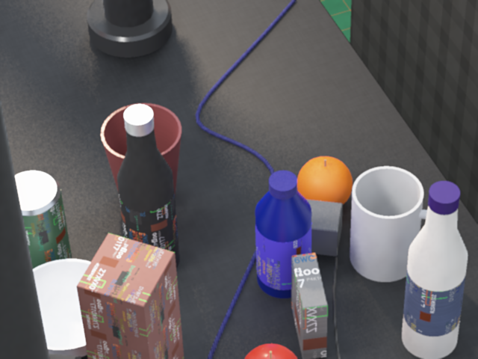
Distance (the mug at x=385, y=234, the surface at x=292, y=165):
0.7 feet.
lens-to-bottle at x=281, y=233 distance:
5.3 feet.
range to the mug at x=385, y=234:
5.4 feet.
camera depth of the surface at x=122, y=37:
6.4 feet.
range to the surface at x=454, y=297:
5.1 feet.
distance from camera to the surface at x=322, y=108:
6.2 feet.
